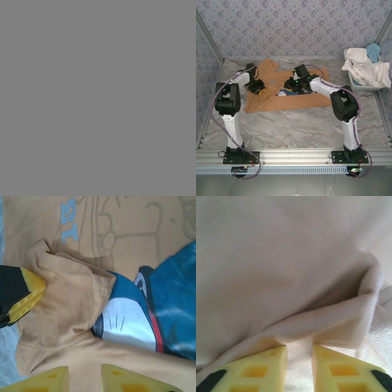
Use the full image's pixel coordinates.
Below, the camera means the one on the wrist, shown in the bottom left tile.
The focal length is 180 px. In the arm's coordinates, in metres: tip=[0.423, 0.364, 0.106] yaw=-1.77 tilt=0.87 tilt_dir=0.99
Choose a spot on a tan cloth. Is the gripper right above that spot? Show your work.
Tan cloth: at (73, 310)
Spot straight below the gripper: (157, 337)
Offset right in the picture ~ -0.101 m
Offset up in the picture ~ 0.012 m
Picture right, in the arm's axes = (cos(yaw), sin(yaw)) = (cos(-1.77), sin(-1.77)) = (-0.198, -0.980)
Picture up, in the arm's axes = (-sin(yaw), cos(yaw)) = (0.980, -0.198)
Move = offset right * picture right + offset up * picture up = -0.101 * (-0.198, -0.980) + 0.012 * (0.980, -0.198) = (0.032, 0.097) m
Goal = tip + move = (0.423, 0.364) + (0.032, 0.097) = (0.455, 0.461) m
Distance to move = sqrt(0.032**2 + 0.097**2) = 0.102 m
Lined up (within 0.02 m)? 0.102 >= 0.02, so no
